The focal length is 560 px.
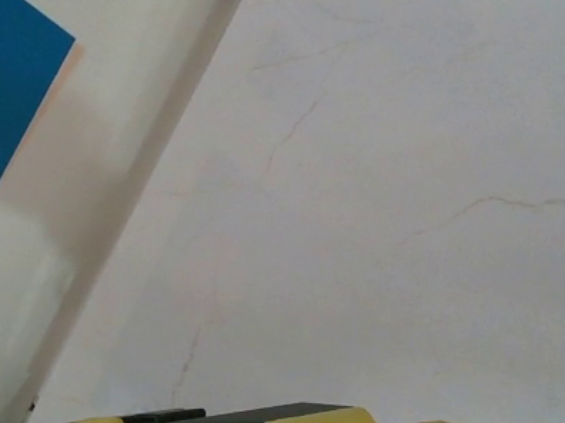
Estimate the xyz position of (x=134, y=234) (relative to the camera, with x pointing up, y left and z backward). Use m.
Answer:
(-0.027, 0.173, -0.650)

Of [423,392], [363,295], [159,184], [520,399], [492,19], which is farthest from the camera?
[159,184]

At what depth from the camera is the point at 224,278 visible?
1.740 feet

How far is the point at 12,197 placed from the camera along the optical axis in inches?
25.12

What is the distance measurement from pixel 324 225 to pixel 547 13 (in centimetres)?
24.0

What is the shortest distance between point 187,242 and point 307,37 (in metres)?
0.255

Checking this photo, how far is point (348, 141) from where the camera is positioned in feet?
1.685

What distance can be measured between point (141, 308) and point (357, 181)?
0.266 m

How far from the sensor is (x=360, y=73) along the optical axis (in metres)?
0.543

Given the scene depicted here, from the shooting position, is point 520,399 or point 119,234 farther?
point 119,234

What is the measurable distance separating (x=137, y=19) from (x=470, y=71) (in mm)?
438

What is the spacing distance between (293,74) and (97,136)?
26.8cm

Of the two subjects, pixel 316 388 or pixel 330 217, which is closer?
pixel 316 388

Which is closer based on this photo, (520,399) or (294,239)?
(520,399)

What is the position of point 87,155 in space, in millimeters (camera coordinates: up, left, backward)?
(69, 244, -698)

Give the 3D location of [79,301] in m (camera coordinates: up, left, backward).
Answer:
(-0.113, 0.254, -0.686)

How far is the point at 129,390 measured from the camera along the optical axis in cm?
54.2

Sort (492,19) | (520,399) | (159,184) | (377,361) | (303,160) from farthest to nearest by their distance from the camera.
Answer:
(159,184) > (303,160) > (492,19) > (377,361) > (520,399)

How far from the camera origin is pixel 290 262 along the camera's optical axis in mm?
492

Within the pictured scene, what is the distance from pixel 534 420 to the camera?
328mm

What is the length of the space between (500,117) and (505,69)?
0.045 metres

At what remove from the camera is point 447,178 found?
43.7 cm

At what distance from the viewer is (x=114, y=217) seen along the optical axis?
0.737 m
